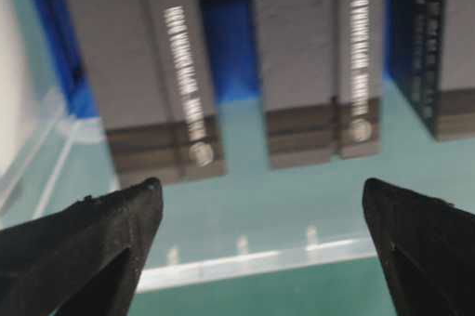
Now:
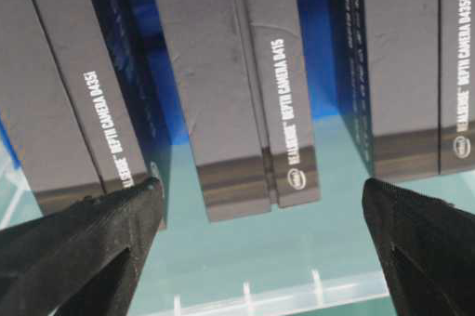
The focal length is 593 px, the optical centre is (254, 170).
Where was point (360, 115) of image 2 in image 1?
[423, 71]
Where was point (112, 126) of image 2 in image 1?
[191, 64]
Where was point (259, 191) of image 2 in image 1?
[323, 141]
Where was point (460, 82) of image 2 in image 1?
out of view
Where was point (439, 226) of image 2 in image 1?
on the gripper
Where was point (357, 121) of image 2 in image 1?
[418, 77]
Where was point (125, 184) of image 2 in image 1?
[194, 126]
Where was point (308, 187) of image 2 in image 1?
[370, 139]
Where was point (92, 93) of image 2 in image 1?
[175, 29]
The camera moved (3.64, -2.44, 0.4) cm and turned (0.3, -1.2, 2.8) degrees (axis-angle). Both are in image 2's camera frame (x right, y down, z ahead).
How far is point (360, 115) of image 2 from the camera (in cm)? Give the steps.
Same point in image 1: (423, 71)
Lens distortion: small
Without the rotation = (423, 71) rotated by (-0.3, 1.2, -2.8) degrees = (431, 65)
Parallax in x = 431 - 360 = 71 px
Pixels from centre = 431 - 254 = 177 px
Depth = (focal length · move right - pixels from centre · move ahead) / parallax = (593 · 3.64 - 177 · 0.4) / 71 = (2158.52 - 70.8) / 71 = 2087.72 / 71 = 29.4 cm
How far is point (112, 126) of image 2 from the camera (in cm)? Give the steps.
Same point in image 1: (191, 64)
Lens distortion: small
Without the rotation = (191, 64) rotated by (-0.3, 1.2, -2.8) degrees = (199, 70)
Parallax in x = 199 - 112 = 87 px
Pixels from centre = 199 - 254 = -55 px
Depth = (focal length · move right - pixels from centre · move ahead) / parallax = (593 · 3.64 - (-55) · 0.4) / 87 = (2158.52 - (-22)) / 87 = 2180.52 / 87 = 25.1 cm
